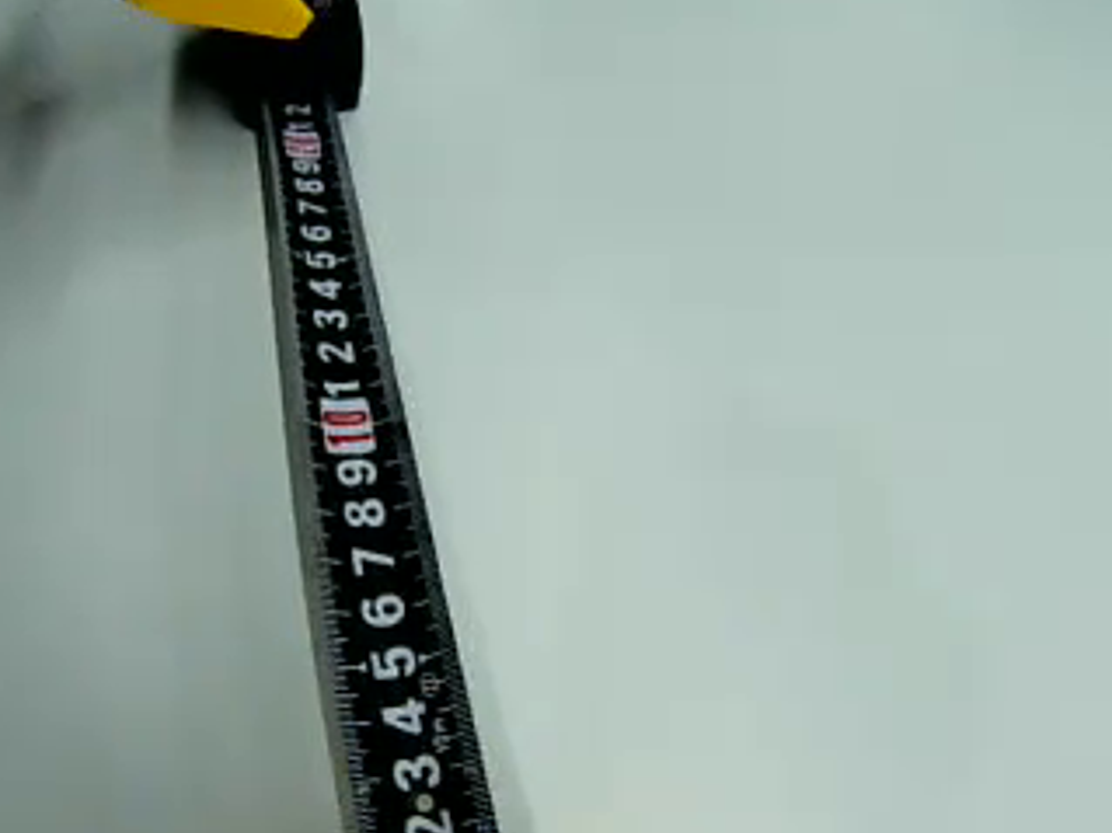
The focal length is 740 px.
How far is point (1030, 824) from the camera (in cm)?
12.8
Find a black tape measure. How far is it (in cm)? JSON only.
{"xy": [413, 765], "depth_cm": 11.5}
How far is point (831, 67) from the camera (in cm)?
22.0
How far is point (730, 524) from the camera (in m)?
0.155
